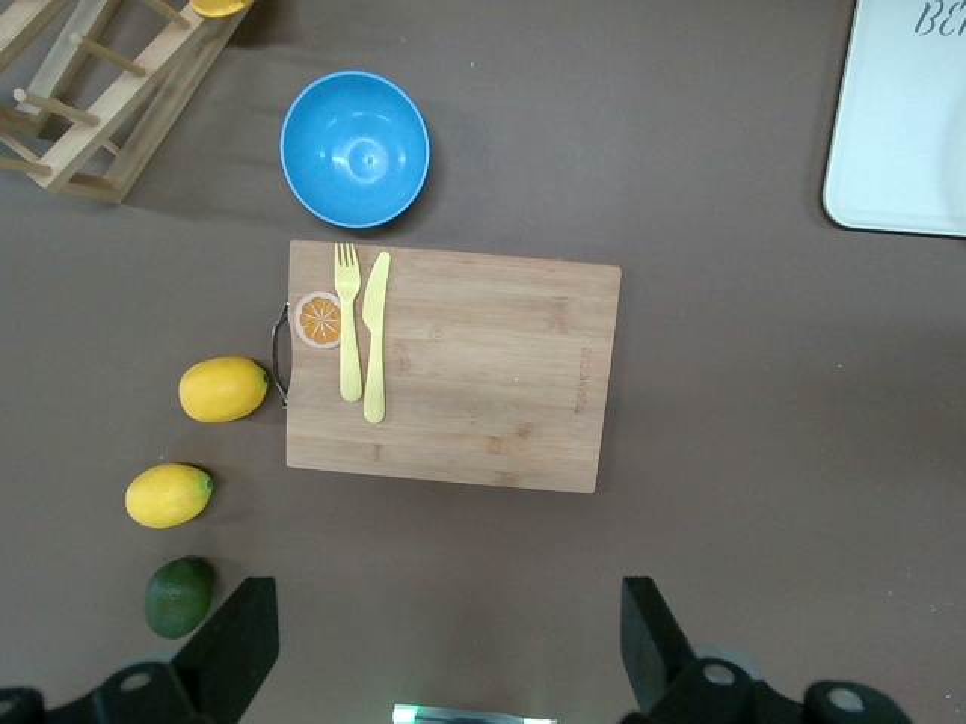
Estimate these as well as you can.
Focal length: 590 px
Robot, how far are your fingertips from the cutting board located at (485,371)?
I'd put it at 43.6 centimeters.
